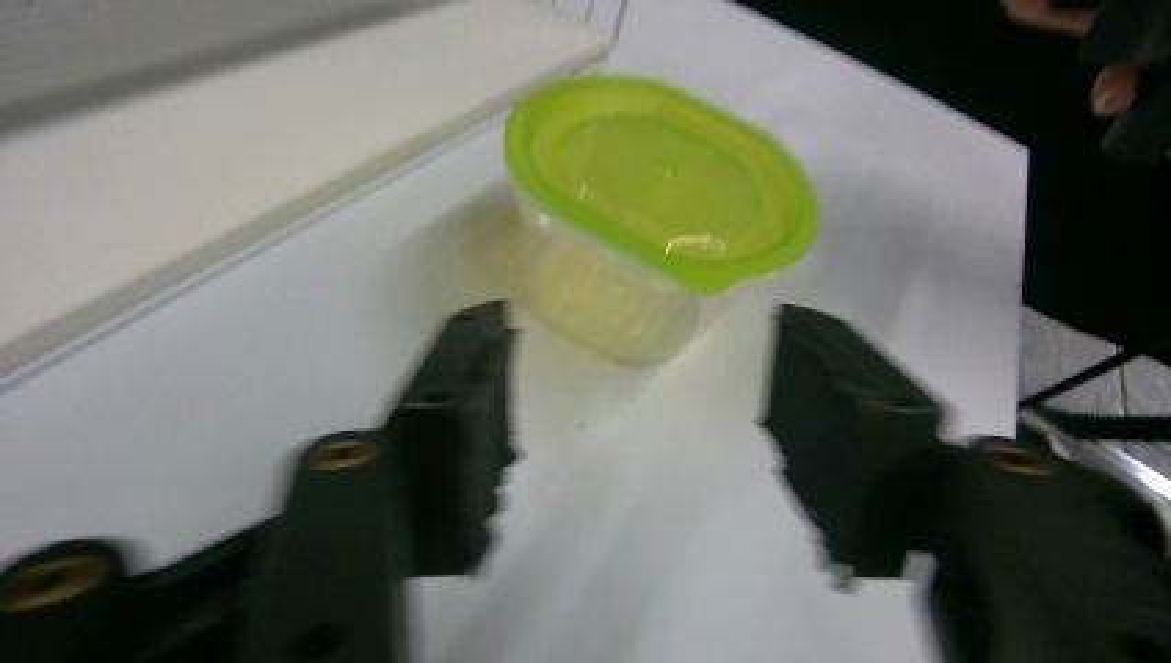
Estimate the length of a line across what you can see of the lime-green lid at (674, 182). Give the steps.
Actual size ≈ 10.1 cm
Edge pixels: (521, 100), (801, 250)
Size in pixels = √((801 - 521)² + (250 - 100)²) = 318 px
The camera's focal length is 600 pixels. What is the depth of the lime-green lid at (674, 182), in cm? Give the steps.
Distance from the camera = focal length · actual size / size in pixels = 600 · 10.1 / 318 = 19.1 cm
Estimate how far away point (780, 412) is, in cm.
10.1
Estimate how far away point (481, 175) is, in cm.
26.7
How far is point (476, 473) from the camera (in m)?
0.08
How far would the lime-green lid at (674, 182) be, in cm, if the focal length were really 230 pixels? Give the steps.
Distance from the camera = focal length · actual size / size in pixels = 230 · 10.1 / 318 = 7.3 cm
